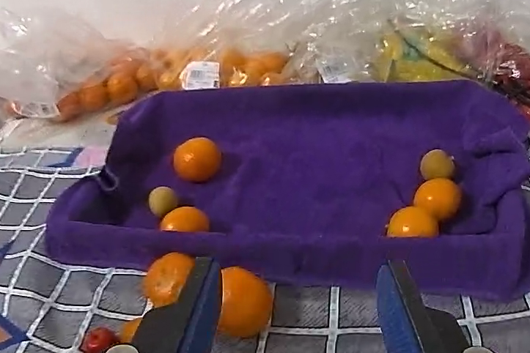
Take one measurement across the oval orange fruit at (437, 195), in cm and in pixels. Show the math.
Physical size ≈ 3.2 cm
Endpoints: (420, 185), (458, 209)
Size in the image = √((458 − 420)² + (209 − 185)²) = 45 px
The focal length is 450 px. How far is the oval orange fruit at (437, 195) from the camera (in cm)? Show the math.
Distance from the camera = focal length × physical size / size in the image = 450 × 3.2 / 45 = 32.0 cm
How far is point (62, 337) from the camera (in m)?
0.265
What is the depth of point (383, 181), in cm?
36.0
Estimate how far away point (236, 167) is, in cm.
39.8
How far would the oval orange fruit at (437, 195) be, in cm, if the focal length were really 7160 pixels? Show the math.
Distance from the camera = focal length × physical size / size in the image = 7160 × 3.2 / 45 = 509.2 cm
